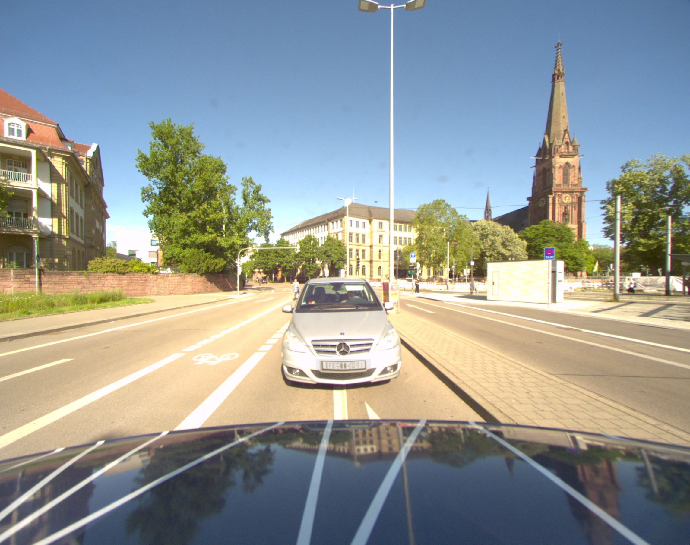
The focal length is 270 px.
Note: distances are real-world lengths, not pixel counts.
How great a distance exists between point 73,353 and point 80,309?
30.6 feet

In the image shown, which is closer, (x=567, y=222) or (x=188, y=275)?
(x=188, y=275)

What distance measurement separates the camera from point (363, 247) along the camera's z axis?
80.5 m

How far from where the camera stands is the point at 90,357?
603 cm

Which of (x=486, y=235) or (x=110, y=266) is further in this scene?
(x=486, y=235)

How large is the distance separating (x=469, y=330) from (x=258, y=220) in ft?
99.4

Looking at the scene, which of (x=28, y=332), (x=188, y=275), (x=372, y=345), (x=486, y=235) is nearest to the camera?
(x=372, y=345)

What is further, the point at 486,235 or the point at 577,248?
the point at 577,248

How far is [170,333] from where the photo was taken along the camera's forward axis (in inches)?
349

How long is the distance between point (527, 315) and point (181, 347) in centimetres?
1418

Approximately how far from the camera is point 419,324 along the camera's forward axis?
9.25 metres

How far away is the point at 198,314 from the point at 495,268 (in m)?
19.6

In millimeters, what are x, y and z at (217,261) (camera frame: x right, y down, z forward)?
(-14901, -1268, 31219)

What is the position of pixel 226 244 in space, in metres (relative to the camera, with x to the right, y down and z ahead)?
(-14.23, -3.38, 32.28)

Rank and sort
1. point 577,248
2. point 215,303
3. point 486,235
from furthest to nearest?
point 577,248 > point 486,235 > point 215,303

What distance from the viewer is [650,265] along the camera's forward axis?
45.0 m

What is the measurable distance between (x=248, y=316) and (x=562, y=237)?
9499cm

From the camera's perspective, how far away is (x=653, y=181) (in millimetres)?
45092

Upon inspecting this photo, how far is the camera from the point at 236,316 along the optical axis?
13006mm

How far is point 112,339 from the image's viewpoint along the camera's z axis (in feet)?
26.2

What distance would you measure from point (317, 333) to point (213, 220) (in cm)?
3151

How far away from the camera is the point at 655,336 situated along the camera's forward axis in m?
8.58

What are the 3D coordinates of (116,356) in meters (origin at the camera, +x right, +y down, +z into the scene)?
(-5.38, 1.98, 6.09)
